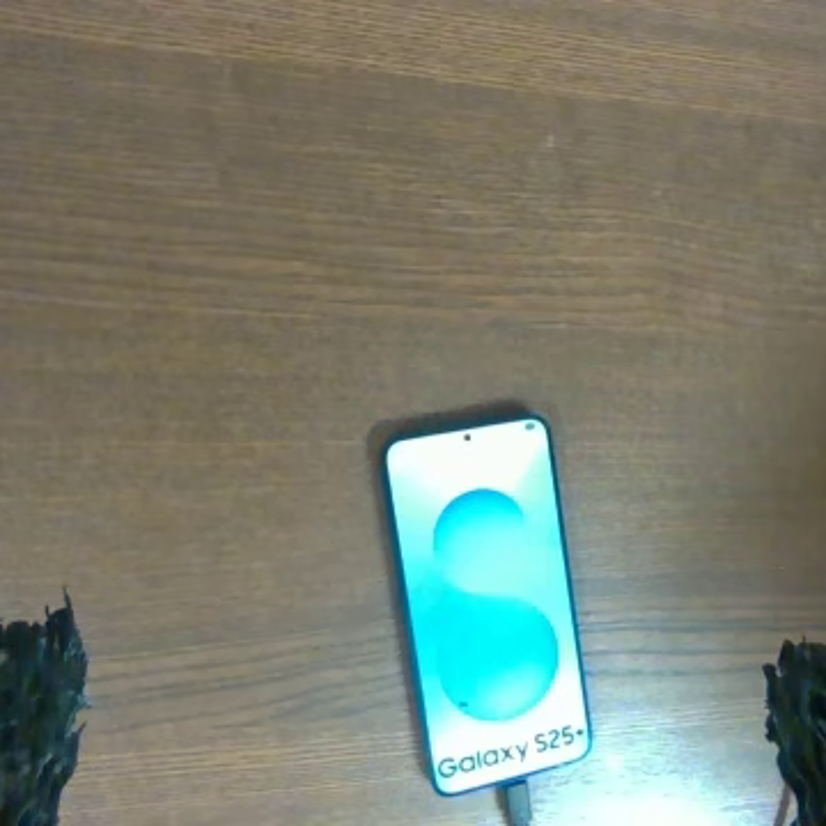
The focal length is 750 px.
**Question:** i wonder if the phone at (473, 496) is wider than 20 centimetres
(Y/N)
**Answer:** N

